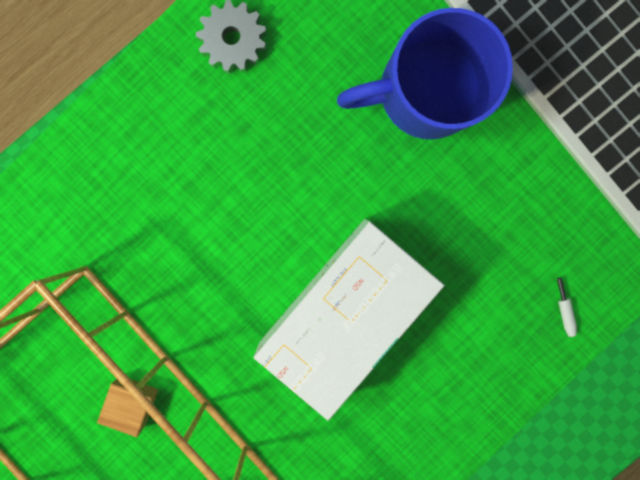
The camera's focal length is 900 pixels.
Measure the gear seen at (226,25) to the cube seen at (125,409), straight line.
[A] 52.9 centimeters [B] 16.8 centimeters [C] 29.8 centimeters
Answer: [C]
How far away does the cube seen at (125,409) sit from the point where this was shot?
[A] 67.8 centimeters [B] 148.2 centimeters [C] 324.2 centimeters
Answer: [A]
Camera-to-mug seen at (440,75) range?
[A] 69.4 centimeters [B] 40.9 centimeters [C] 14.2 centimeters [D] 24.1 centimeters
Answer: [A]
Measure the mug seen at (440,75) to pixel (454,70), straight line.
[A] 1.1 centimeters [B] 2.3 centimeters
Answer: [A]
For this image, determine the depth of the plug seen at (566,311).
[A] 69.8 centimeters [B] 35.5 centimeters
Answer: [A]
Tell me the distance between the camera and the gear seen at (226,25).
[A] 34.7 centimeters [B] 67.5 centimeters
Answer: [B]
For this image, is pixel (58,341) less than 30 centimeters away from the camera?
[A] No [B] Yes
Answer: [A]
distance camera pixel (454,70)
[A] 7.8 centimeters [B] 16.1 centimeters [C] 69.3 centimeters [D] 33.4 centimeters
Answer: [C]
